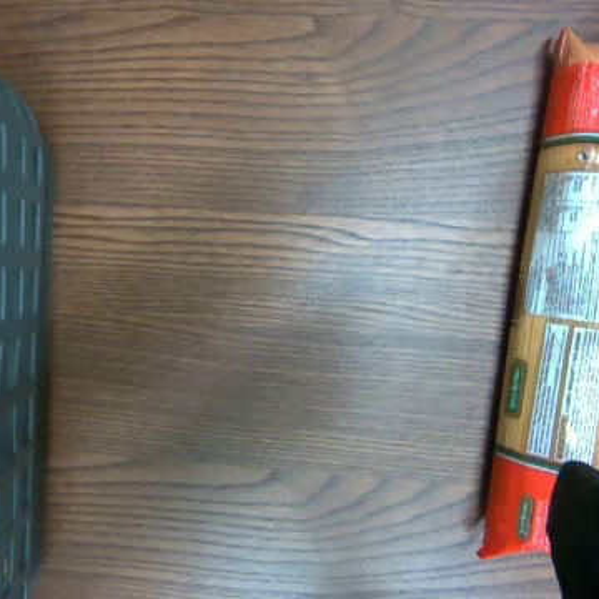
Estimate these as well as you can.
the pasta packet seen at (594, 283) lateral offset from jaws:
185 mm to the right
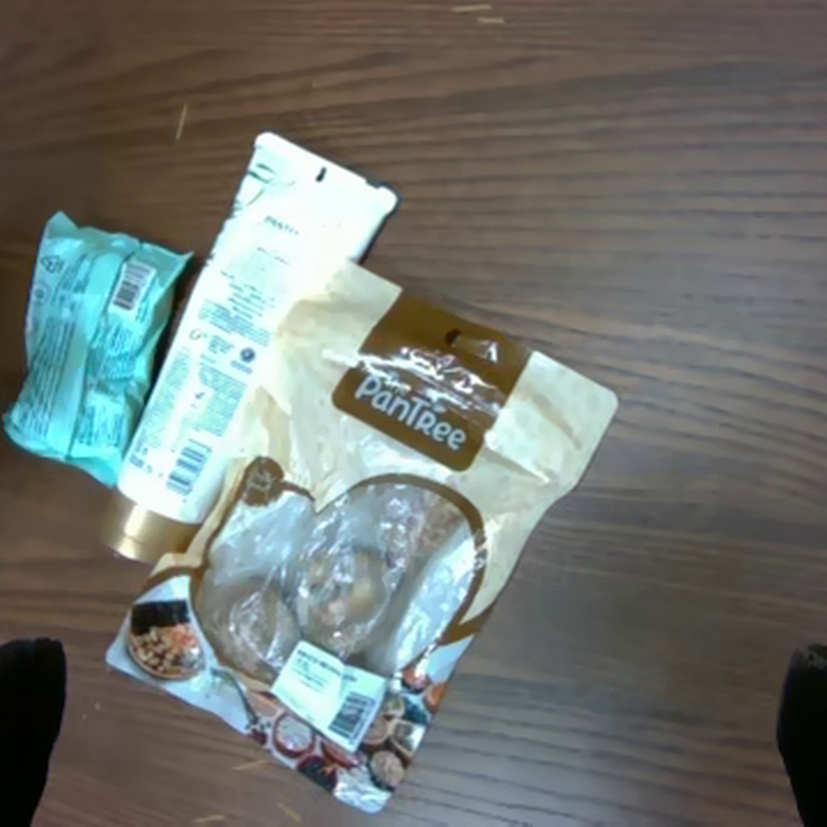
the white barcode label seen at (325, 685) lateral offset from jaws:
43 mm to the left
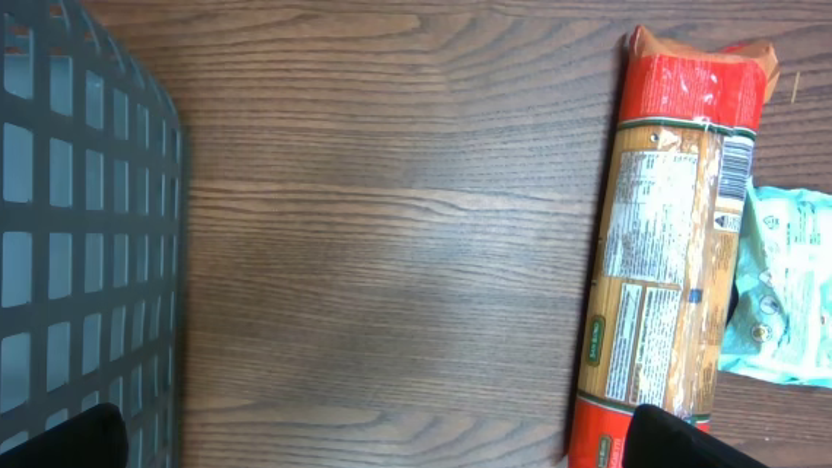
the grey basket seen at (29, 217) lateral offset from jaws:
132 mm to the left
